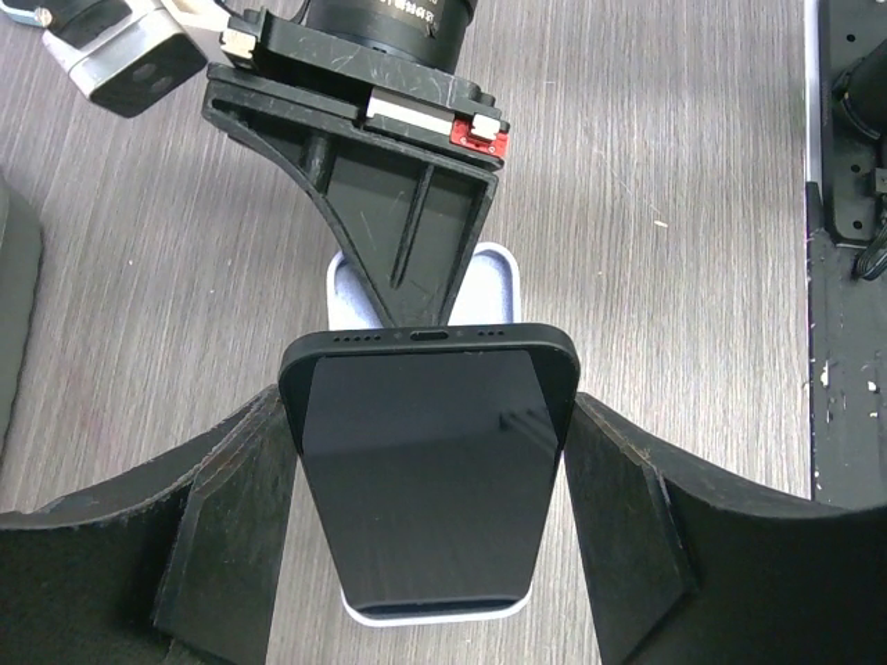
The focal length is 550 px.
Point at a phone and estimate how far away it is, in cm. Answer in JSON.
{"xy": [430, 430], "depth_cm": 13.6}
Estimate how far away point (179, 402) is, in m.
0.328
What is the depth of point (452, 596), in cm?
18.7
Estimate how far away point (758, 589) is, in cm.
6.0
